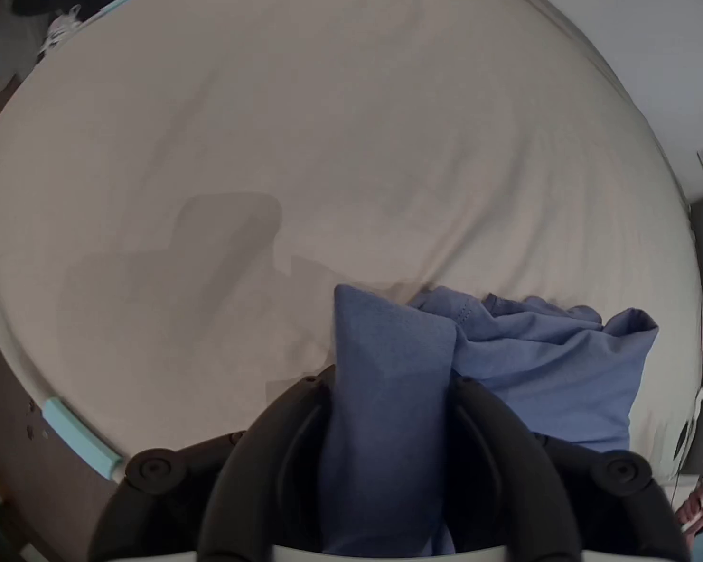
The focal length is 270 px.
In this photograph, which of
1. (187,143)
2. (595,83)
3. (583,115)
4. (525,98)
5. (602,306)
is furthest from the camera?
(595,83)

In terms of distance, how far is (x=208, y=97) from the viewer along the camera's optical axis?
14.2cm

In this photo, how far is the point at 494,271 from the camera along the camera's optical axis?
17.2 cm

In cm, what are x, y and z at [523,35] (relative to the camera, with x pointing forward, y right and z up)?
(28.0, 30.4, 45.3)

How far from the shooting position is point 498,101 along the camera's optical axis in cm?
20.6

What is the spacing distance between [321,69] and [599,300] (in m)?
0.341

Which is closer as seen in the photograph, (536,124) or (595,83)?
(536,124)

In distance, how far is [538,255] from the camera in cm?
18.2

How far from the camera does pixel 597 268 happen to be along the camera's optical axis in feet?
0.673

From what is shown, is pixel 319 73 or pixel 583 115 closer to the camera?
pixel 319 73

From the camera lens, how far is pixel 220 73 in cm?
14.5

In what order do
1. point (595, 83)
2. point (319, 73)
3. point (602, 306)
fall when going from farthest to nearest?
point (595, 83) → point (602, 306) → point (319, 73)

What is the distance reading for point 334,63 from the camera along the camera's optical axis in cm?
16.7

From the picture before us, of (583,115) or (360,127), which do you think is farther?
(583,115)

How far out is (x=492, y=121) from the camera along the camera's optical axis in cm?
19.6

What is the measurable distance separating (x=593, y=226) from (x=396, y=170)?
24.6cm

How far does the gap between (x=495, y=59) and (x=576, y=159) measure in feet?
0.550

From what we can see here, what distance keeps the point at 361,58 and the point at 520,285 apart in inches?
8.93

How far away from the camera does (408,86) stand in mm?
179

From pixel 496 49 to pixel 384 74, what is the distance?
0.749ft

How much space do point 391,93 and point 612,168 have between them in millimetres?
405

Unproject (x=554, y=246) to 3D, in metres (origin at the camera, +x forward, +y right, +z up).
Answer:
(0.189, 0.176, 0.026)

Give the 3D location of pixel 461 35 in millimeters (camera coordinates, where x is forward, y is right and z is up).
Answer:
(218, 126, 305)
